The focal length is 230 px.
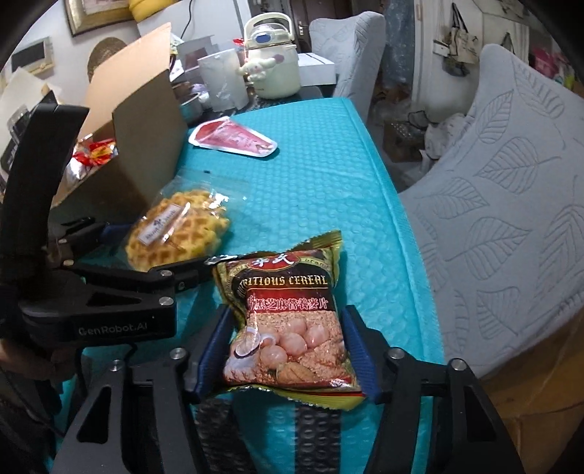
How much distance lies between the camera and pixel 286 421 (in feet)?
0.308

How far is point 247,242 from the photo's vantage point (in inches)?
6.49

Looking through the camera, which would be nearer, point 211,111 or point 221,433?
point 221,433

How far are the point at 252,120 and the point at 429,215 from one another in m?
0.362

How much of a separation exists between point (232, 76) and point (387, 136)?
139.2cm

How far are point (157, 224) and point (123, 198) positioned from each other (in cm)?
6.7

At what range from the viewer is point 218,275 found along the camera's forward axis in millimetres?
115

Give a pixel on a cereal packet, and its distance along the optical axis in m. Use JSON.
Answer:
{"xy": [288, 328], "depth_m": 0.090}

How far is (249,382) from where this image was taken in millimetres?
80

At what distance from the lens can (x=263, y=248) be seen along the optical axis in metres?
0.159

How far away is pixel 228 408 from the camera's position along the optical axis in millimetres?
102

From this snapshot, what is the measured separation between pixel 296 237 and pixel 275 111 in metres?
0.227

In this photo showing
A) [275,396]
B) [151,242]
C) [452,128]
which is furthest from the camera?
[452,128]

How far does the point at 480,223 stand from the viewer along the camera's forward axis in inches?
10.49

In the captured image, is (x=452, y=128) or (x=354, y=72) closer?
(x=354, y=72)

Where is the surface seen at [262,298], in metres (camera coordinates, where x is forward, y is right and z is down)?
(0.098, -0.011, 0.022)

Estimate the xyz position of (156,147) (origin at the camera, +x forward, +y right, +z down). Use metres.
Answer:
(0.203, -0.146, -0.113)

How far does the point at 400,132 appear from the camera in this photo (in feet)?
3.941
